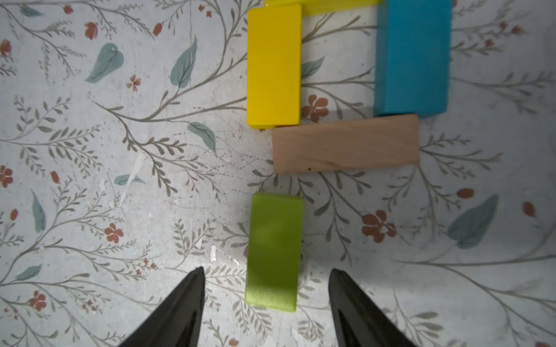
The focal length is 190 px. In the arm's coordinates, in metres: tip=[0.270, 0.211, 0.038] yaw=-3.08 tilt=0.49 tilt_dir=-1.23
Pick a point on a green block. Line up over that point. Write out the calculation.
Green block: pixel (274, 252)
Going straight down, the gripper lands at: (274, 266)
Error right in the image ≈ -0.001 m
Error up in the image ≈ 0.007 m
Image right, in the arm's axes = (cos(yaw), sin(yaw)) = (cos(-3.08), sin(-3.08)) = (-0.998, -0.062)
Image up, in the arm's axes = (-sin(yaw), cos(yaw)) = (0.062, -0.998)
Move = error right × image right + error up × image up = -0.001 × (-0.998, -0.062) + 0.007 × (0.062, -0.998) = (0.001, -0.007) m
Target = tip + move = (0.270, 0.211) + (0.001, -0.007) = (0.271, 0.204) m
Length of the move = √(0.001² + (-0.007)²) = 0.007 m
Lined up to begin with (within 0.02 m)? 0.007 < 0.02, so yes
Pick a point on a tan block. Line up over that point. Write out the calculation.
Tan block: pixel (346, 144)
Going straight down, the gripper lands at: (274, 266)
Error right in the image ≈ 0.038 m
Error up in the image ≈ 0.064 m
Image right, in the arm's axes = (cos(yaw), sin(yaw)) = (cos(-3.08), sin(-3.08)) = (-0.998, -0.062)
Image up, in the arm's axes = (-sin(yaw), cos(yaw)) = (0.062, -0.998)
Move = error right × image right + error up × image up = 0.038 × (-0.998, -0.062) + 0.064 × (0.062, -0.998) = (-0.034, -0.066) m
Target = tip + move = (0.270, 0.211) + (-0.034, -0.066) = (0.236, 0.145) m
Length of the move = √((-0.034)² + (-0.066)²) = 0.074 m
Lined up to begin with (within 0.02 m)? 0.074 ≥ 0.02, so no
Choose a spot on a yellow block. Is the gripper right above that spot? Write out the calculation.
Yellow block: pixel (274, 66)
Going straight down, the gripper lands at: (274, 266)
Error right in the image ≈ -0.002 m
Error up in the image ≈ 0.104 m
Image right, in the arm's axes = (cos(yaw), sin(yaw)) = (cos(-3.08), sin(-3.08)) = (-0.998, -0.062)
Image up, in the arm's axes = (-sin(yaw), cos(yaw)) = (0.062, -0.998)
Move = error right × image right + error up × image up = -0.002 × (-0.998, -0.062) + 0.104 × (0.062, -0.998) = (0.008, -0.104) m
Target = tip + move = (0.270, 0.211) + (0.008, -0.104) = (0.278, 0.107) m
Length of the move = √(0.008² + (-0.104)²) = 0.104 m
Lined up (within 0.02 m)? 0.104 ≥ 0.02, so no
